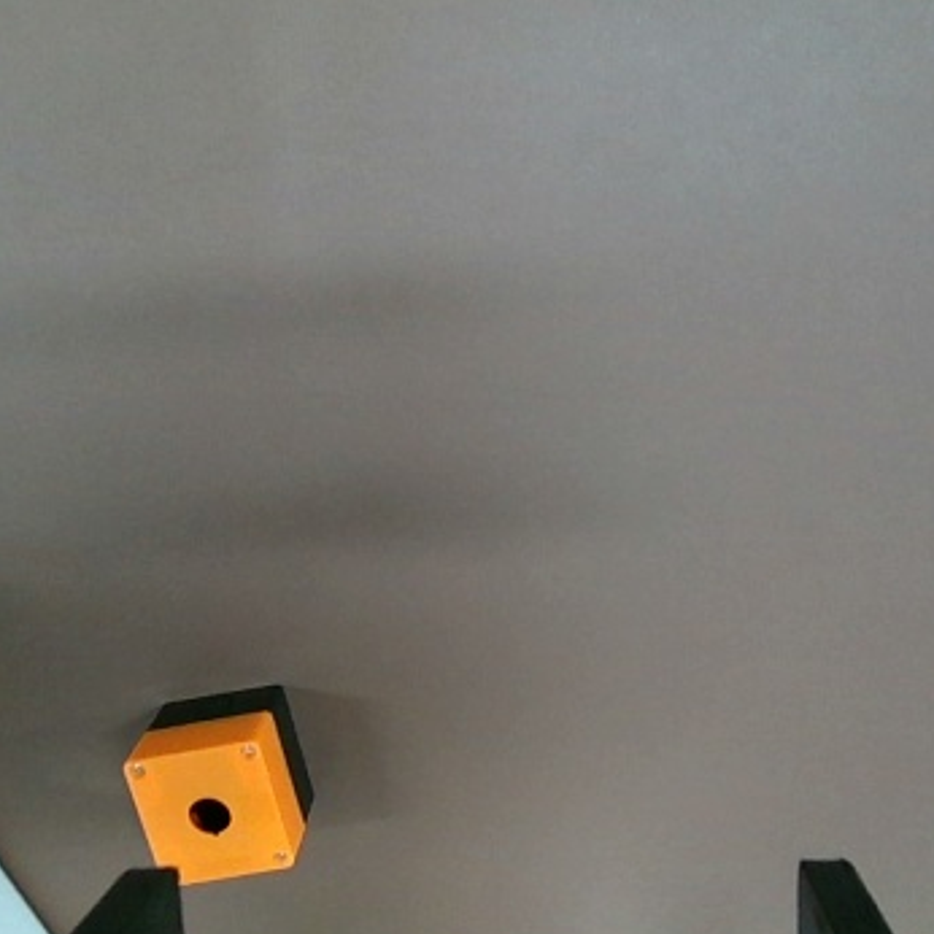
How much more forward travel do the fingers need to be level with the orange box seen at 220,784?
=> About 0.366 metres.
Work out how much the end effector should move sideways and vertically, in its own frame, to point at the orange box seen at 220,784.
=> Left: 0.162 metres; down: 0.132 metres.
